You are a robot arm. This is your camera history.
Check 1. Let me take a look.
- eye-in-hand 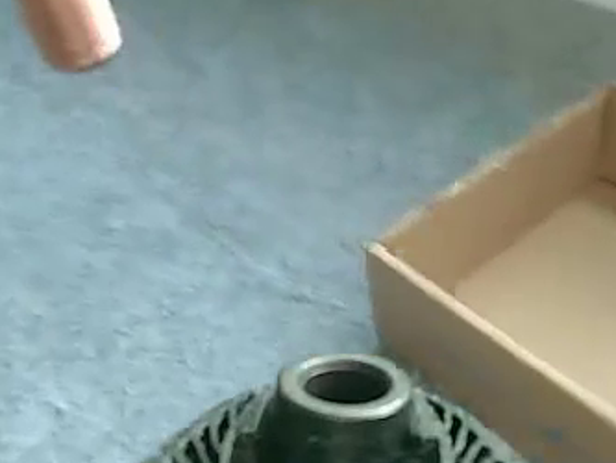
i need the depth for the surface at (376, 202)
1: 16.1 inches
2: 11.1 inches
1: 16.1 inches
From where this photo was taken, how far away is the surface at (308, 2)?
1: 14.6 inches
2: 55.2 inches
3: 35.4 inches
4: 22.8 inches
4: 22.8 inches
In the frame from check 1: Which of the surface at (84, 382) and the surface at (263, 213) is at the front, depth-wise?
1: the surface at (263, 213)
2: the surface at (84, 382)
2: the surface at (84, 382)
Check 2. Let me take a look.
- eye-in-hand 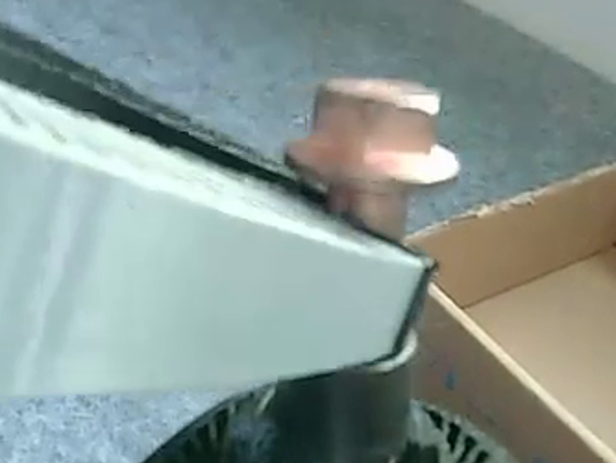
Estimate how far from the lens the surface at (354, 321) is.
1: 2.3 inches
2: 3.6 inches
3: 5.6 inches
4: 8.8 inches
2: 3.6 inches
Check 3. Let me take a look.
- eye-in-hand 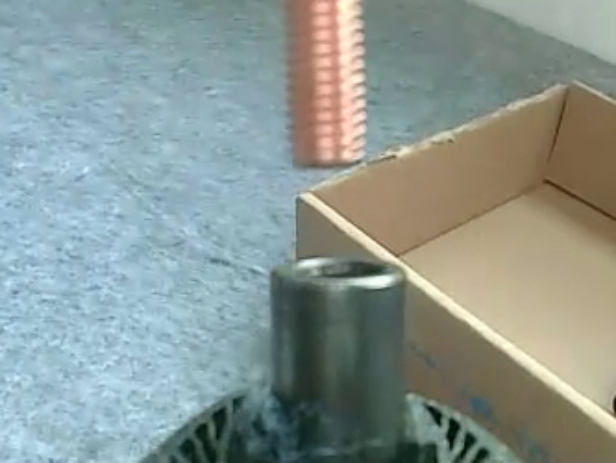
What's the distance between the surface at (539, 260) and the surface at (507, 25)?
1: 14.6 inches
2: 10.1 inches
2: 10.1 inches
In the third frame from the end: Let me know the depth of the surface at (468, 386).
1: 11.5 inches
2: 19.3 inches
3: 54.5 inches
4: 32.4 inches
1: 11.5 inches
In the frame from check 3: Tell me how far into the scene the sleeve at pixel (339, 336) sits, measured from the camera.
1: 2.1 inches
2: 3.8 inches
2: 3.8 inches
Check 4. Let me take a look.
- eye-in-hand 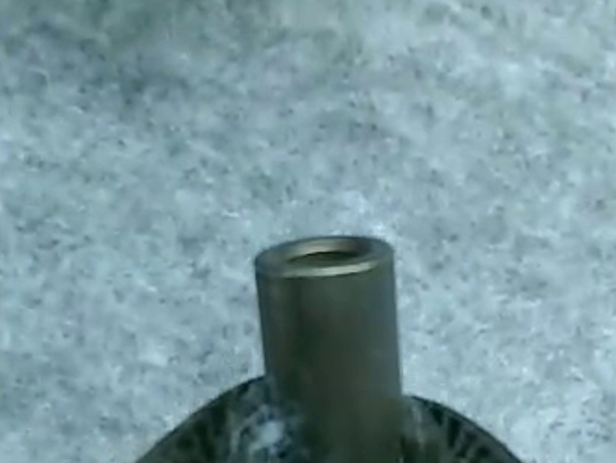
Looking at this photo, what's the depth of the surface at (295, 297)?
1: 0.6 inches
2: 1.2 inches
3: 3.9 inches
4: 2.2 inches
3: 3.9 inches
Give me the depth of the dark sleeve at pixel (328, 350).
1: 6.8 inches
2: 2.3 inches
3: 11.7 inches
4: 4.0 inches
4: 4.0 inches
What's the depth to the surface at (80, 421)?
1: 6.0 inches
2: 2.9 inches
1: 6.0 inches
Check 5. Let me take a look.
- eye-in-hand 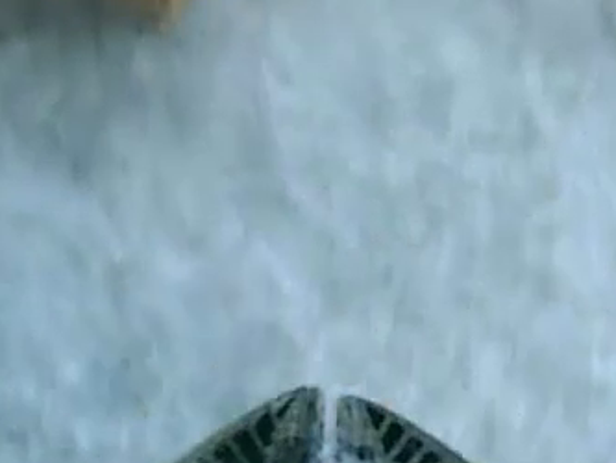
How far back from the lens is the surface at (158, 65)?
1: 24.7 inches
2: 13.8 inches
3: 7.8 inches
3: 7.8 inches
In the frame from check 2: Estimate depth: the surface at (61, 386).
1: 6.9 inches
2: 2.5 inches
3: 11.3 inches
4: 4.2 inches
2: 2.5 inches
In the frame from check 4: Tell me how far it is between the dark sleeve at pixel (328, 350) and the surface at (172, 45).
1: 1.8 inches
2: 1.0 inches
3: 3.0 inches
3: 3.0 inches
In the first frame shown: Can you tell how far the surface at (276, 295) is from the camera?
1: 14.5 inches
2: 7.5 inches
1: 14.5 inches
